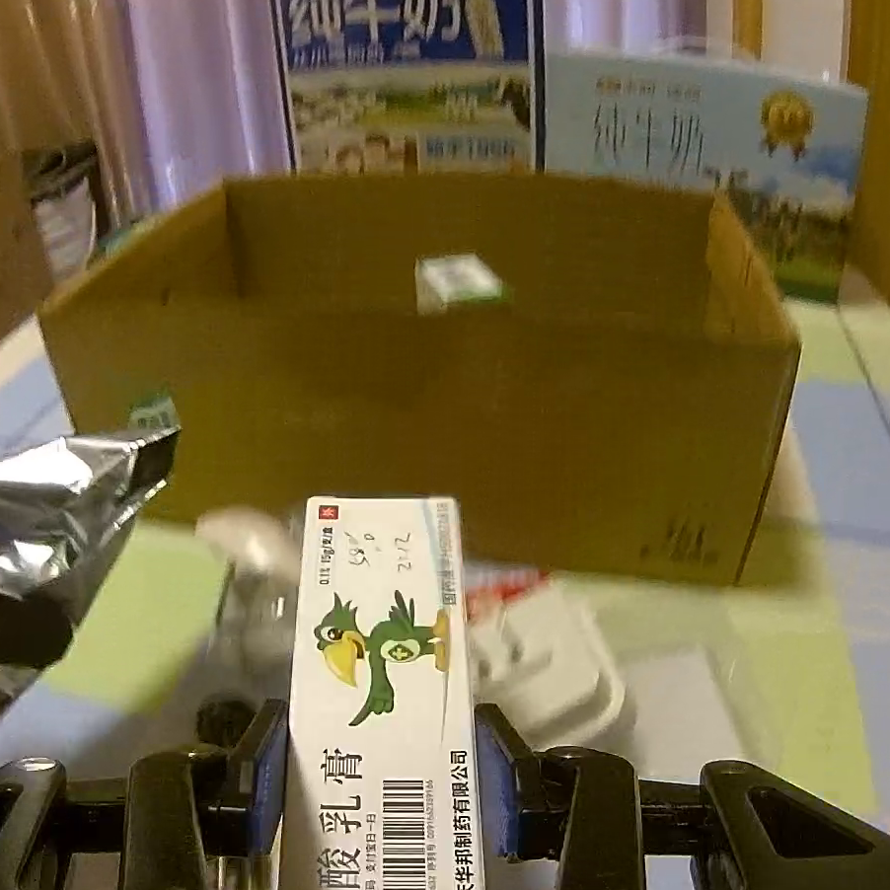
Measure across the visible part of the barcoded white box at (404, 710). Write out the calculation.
Actual span ≈ 3.4 cm
Endpoints: (290, 710), (472, 710)
Apparent span = 472 - 290 = 182 px
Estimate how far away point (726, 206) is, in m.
0.359
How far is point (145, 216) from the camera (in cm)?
160.1
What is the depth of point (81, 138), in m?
1.513
